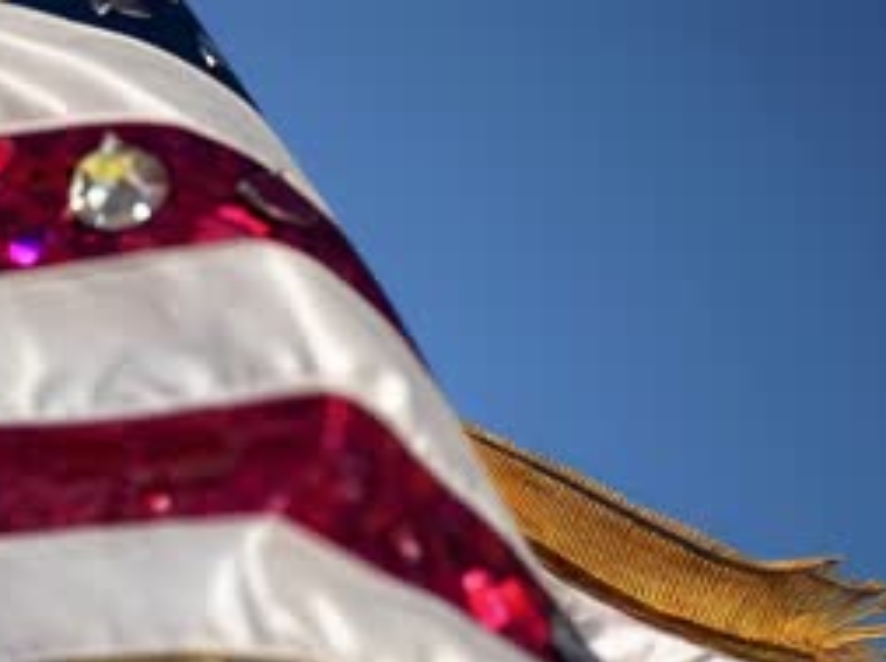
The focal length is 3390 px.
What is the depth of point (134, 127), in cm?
119.3
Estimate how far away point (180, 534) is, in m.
1.07
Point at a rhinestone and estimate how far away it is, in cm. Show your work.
Location: (117, 187)
Edges: (71, 204), (166, 169)
Span in the image = sqrt((166 - 71)**2 + (204 - 169)**2) = 101 px
Actual span ~ 3.5 cm
Distance from the camera = focal length * actual span / span in the image = 3390 * 3.5 / 101 = 117.5 cm
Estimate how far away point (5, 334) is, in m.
1.14
